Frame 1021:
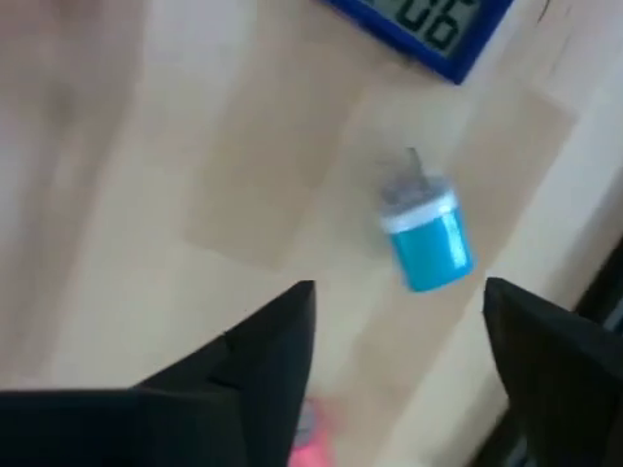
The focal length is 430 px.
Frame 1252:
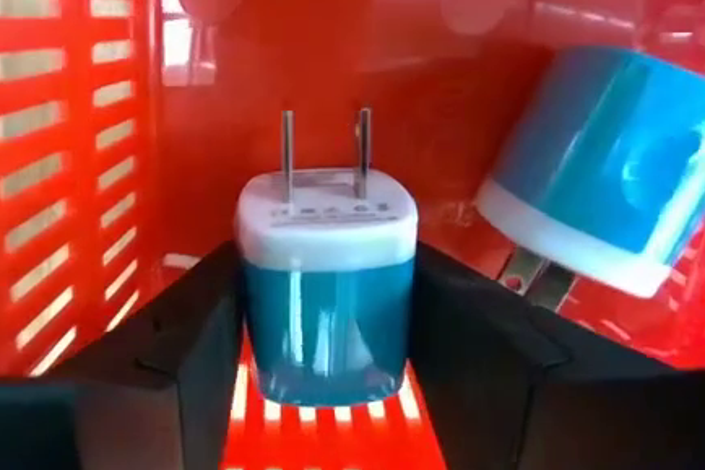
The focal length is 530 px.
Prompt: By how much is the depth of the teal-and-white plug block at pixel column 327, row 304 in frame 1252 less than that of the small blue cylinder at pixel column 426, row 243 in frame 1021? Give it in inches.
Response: 2.8

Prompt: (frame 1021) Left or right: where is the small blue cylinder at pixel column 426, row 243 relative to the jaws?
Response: right

